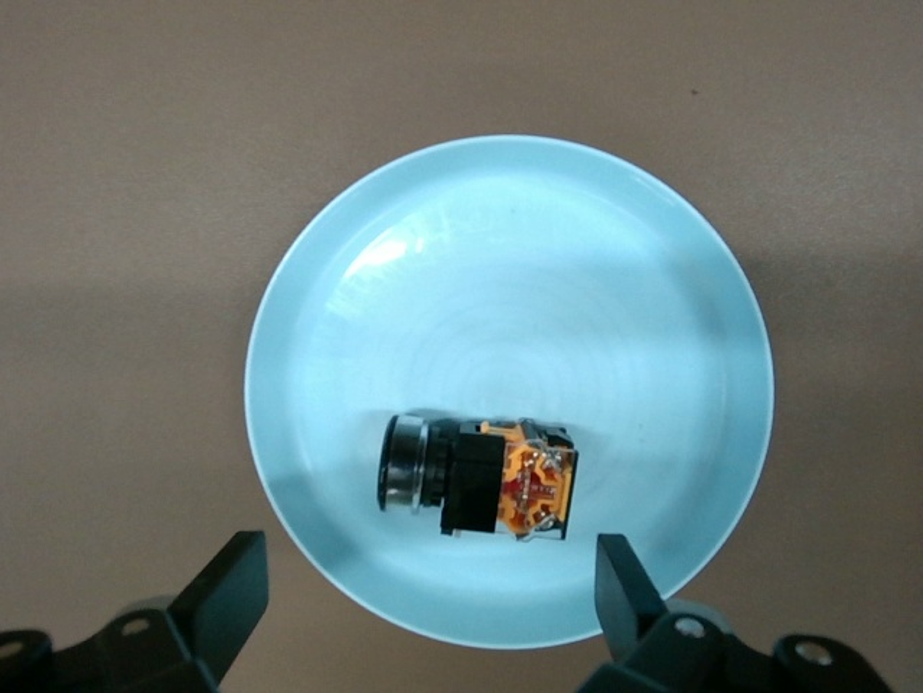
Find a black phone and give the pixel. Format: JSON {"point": null}
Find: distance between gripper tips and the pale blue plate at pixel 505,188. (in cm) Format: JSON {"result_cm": 12.8}
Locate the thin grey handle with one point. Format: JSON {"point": null}
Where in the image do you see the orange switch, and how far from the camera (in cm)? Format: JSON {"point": [483, 480], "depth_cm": 18.9}
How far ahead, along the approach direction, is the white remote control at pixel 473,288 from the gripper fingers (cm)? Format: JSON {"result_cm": null}
